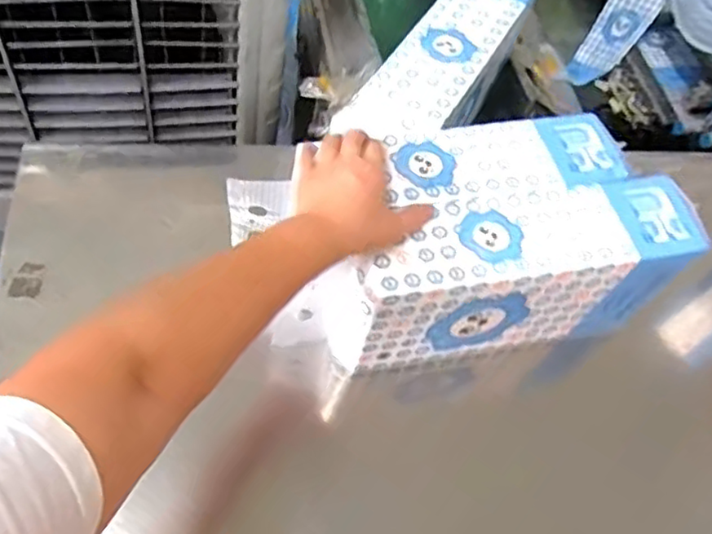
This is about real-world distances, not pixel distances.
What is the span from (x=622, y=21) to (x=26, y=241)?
1.896m

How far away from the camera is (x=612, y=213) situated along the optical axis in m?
0.632

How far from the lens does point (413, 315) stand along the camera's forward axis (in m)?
0.586

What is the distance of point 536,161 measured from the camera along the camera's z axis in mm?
658

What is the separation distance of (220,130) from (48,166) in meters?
0.314

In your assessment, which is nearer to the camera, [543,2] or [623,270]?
[623,270]

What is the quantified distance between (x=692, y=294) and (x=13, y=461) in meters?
0.864

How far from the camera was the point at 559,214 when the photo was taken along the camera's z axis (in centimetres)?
62.4

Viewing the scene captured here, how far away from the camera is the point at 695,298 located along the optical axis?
2.913 feet

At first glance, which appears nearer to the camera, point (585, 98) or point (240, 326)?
point (240, 326)

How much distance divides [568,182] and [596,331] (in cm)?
18.0

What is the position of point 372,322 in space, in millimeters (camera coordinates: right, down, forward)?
(13, 51, 581)

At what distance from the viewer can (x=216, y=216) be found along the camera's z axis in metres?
0.767

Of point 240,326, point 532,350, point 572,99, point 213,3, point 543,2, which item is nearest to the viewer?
point 240,326

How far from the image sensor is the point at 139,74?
0.935m

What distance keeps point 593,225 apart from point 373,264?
0.692ft

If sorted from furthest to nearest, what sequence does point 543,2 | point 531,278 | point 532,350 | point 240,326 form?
point 543,2
point 532,350
point 531,278
point 240,326

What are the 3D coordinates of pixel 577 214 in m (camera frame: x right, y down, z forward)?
(0.199, -0.045, 0.626)

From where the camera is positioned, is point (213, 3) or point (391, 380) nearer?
point (391, 380)

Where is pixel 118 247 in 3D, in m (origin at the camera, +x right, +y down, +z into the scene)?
(-0.277, -0.023, 0.715)

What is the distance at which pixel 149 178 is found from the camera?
0.761 m

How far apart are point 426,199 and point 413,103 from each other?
0.121 meters

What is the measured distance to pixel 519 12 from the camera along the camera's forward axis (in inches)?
31.03
